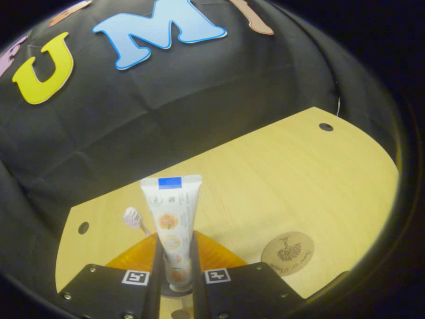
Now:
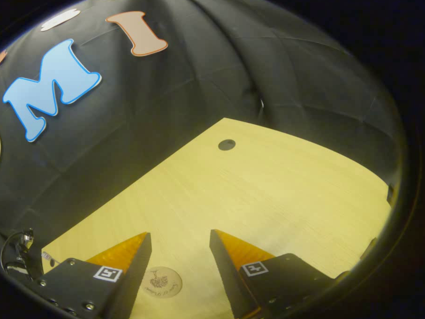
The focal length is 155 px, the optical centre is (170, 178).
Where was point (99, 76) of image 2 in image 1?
[224, 31]
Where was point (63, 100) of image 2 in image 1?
[180, 38]
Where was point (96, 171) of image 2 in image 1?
[196, 118]
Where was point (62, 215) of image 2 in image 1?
[125, 164]
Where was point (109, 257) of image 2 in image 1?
on the gripper
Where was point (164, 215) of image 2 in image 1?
[285, 174]
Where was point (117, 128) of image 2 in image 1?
[232, 81]
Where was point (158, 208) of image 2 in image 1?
[277, 167]
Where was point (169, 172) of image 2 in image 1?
[276, 137]
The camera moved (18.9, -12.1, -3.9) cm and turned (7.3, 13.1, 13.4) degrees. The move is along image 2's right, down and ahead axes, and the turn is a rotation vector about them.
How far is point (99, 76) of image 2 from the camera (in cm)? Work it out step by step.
Same point in image 1: (224, 31)
Lens distortion: too large to triangulate
Estimated depth ≈ 32.0 cm
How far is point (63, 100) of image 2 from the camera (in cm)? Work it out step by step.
Same point in image 1: (180, 38)
Lens distortion: too large to triangulate
Estimated depth ≈ 32.1 cm
